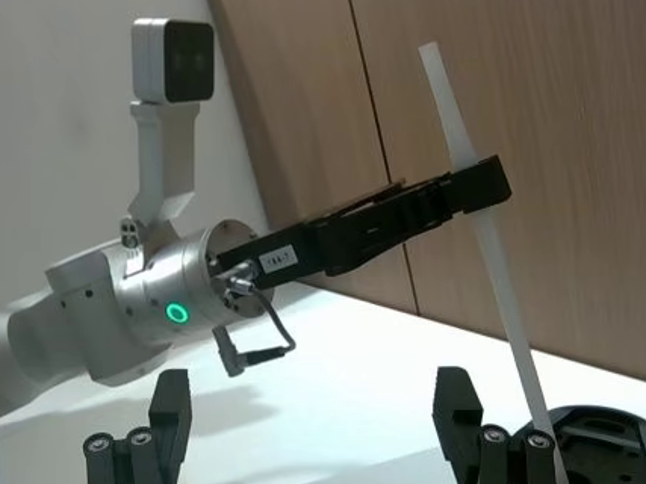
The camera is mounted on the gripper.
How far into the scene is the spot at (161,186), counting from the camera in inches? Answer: 12.8 in.
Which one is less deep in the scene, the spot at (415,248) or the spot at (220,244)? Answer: The spot at (220,244).
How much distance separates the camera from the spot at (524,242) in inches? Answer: 22.5 in.
